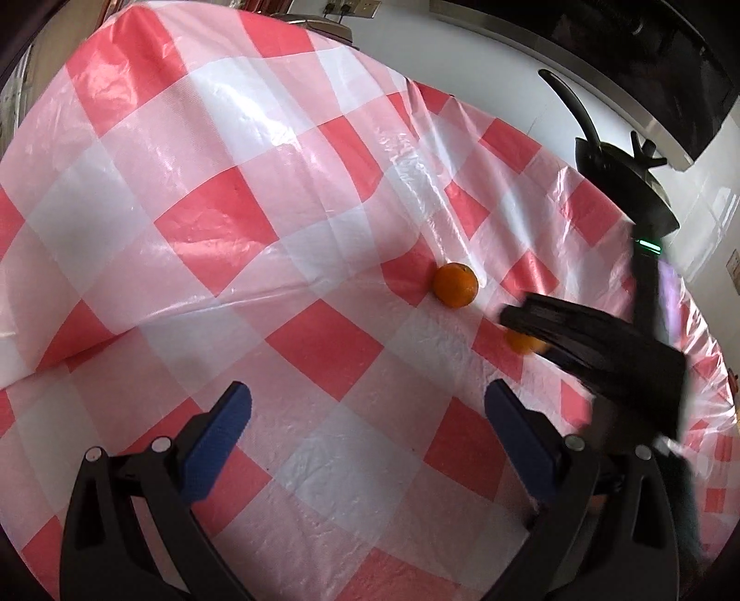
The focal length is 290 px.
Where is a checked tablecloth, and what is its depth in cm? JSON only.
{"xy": [222, 230], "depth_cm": 13.5}
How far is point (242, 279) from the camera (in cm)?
15.6
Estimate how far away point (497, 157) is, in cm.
24.7
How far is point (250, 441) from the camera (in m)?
0.113
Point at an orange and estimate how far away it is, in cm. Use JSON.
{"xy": [456, 285], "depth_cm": 23.2}
